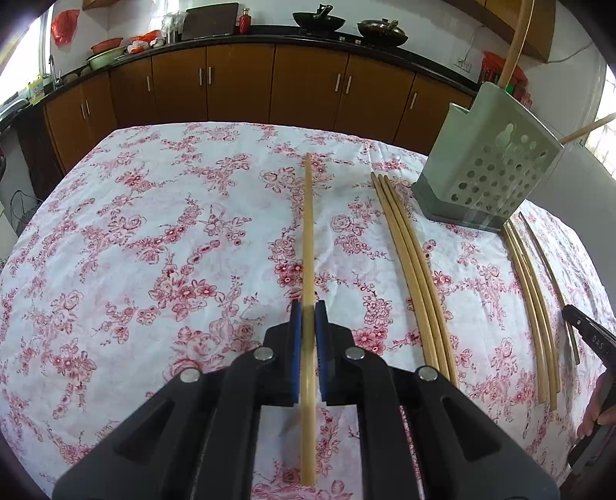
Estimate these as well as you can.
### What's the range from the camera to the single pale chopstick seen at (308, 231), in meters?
0.163m

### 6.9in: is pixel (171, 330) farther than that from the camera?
no

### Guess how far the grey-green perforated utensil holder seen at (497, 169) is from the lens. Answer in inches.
5.8in

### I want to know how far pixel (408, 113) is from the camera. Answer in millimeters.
1075mm

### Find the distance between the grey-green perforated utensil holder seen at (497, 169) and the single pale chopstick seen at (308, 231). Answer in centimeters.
17.6cm

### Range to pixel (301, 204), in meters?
0.182m

